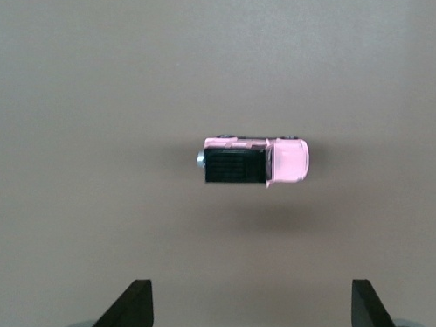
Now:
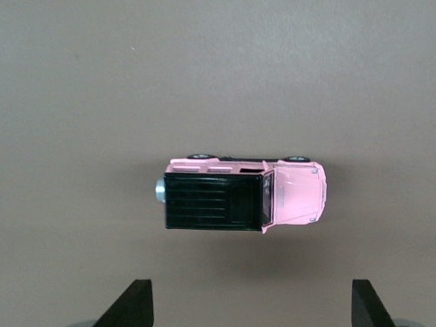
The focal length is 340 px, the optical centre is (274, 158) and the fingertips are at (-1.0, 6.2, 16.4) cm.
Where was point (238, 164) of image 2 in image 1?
[250, 141]
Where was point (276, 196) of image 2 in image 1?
[275, 162]
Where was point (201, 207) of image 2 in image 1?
[228, 169]
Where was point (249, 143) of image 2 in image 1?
[257, 127]
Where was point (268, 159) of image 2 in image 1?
[270, 137]
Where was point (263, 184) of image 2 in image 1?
[267, 155]
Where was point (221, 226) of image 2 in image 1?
[240, 181]
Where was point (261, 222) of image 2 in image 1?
[266, 178]
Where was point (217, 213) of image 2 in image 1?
[238, 173]
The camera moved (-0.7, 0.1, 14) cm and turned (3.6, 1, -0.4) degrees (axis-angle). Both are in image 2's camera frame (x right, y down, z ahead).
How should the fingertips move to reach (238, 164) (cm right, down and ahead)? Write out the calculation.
In image 1: (250, 141)
Lens distortion: small
Without the rotation = (250, 141) rotated by (-3.6, -1, 0.4) degrees = (244, 162)
Parallax in x = 244 - 238 = 6 px, too small to triangulate
Depth by eye ~ 26.7 cm
Right of the camera = (x - centre x) * depth / focal length = (238 - 274) * 26.7 / 340 = -2.8 cm
Down from the camera = (y - centre y) * depth / focal length = (164 - 158) * 26.7 / 340 = 0.5 cm
From the fingertips = (right, down, depth) - fingertips = (-2.8, 0.5, 26.7) - (-1.0, 6.2, 16.4) = (-1.8, -5.7, 10.3) cm
If I closed now, would that point be between the fingertips? no
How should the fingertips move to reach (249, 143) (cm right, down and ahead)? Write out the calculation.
In image 1: (257, 127)
Lens distortion: small
Without the rotation = (257, 127) rotated by (-3.6, -1, 0.4) degrees = (251, 148)
Parallax in y = 148 - 143 = 5 px, too small to triangulate
Depth by eye ~ 28.6 cm
Right of the camera = (x - centre x) * depth / focal length = (249 - 274) * 28.6 / 340 = -2.1 cm
Down from the camera = (y - centre y) * depth / focal length = (143 - 158) * 28.6 / 340 = -1.3 cm
From the fingertips = (right, down, depth) - fingertips = (-2.1, -1.3, 28.6) - (-1.0, 6.2, 16.4) = (-1.1, -7.5, 12.2) cm
If I closed now, would that point be between the fingertips? no
